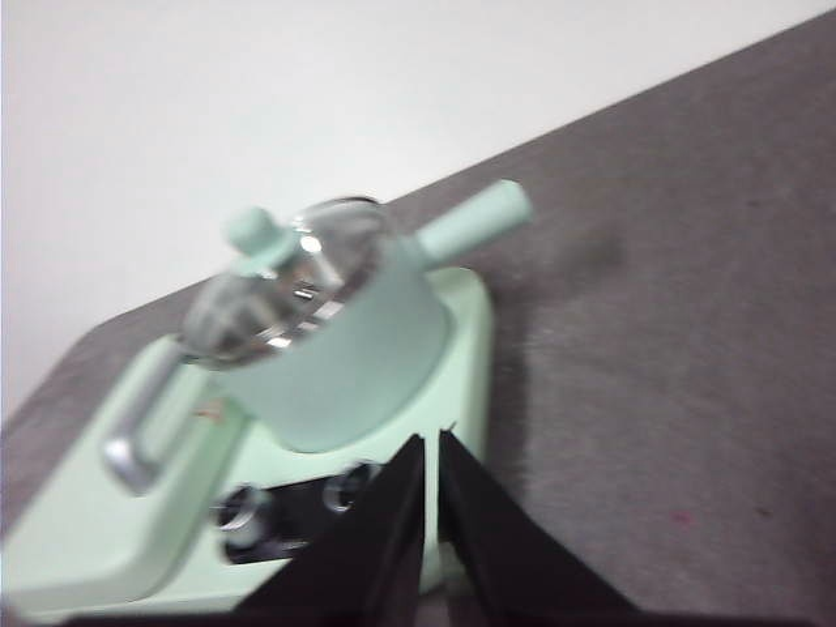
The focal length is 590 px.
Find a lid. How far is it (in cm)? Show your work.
Pixel: (301, 268)
Opposite edges: (182, 330), (379, 210)
Span in pixels = sqrt((379 - 182)**2 + (330 - 210)**2) = 231 px
True span ~ 14.9 cm
Depth = focal length * true span / span in pixels = 590 * 14.9 / 231 = 38.1 cm
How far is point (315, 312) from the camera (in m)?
0.323
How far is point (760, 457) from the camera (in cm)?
29.4
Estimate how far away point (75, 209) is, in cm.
89.7
